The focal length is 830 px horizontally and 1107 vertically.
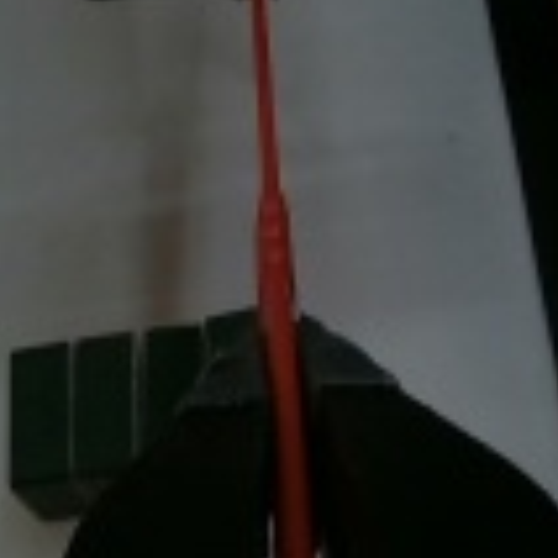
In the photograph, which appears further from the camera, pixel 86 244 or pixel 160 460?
pixel 86 244

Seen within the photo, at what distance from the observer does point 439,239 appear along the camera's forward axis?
34.4 centimetres

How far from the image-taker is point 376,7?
391 mm

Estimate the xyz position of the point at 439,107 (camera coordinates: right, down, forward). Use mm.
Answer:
(71, -57, 368)

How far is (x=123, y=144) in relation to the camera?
14.69 inches

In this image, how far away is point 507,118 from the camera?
36.3cm

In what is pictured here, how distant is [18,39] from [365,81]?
172mm

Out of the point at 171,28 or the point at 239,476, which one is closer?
the point at 239,476

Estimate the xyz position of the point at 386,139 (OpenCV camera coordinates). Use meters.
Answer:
(0.047, -0.046, 0.364)

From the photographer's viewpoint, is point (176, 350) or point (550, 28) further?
point (550, 28)

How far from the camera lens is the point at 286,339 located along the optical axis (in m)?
0.12

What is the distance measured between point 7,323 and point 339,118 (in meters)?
0.16

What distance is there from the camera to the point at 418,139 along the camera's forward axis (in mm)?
363

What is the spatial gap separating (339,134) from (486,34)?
7.9 centimetres

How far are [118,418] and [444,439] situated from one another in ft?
0.68

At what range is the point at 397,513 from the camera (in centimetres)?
8.4

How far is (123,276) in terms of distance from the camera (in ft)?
1.14

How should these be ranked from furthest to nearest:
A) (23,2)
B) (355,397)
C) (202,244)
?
(23,2) → (202,244) → (355,397)

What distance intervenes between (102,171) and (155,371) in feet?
0.33

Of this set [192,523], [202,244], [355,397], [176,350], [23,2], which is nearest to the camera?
[192,523]

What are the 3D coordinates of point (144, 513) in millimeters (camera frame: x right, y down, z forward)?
(-14, 18, 86)

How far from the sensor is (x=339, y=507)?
96mm

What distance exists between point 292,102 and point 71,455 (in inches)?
6.31
